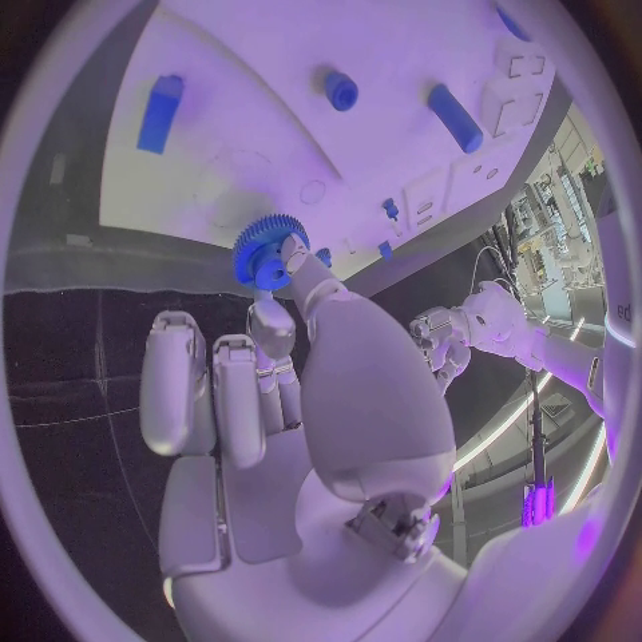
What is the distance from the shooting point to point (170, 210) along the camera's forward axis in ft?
0.30

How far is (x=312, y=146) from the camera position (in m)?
0.10

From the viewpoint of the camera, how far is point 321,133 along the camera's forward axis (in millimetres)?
81

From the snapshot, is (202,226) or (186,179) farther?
(202,226)

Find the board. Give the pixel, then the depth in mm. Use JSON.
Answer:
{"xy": [256, 162], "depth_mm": 95}

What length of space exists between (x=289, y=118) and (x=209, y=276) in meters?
0.17

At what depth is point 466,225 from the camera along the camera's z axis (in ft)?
1.07

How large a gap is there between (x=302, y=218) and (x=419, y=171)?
12.9 centimetres

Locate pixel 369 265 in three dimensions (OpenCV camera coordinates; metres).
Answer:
(0.119, -0.096, 0.373)

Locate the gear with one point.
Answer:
[270, 250]

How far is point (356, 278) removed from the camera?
424 millimetres

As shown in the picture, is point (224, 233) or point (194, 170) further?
point (224, 233)

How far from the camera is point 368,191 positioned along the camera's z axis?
0.16 meters

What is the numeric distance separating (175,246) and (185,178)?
6.5 cm

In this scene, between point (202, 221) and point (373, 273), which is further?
point (373, 273)

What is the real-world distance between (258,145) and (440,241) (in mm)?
468

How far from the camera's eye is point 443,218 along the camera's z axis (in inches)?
10.35

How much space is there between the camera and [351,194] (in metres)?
0.16

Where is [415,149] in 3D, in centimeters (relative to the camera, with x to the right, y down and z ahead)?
(8.7, -11.9, 11.5)
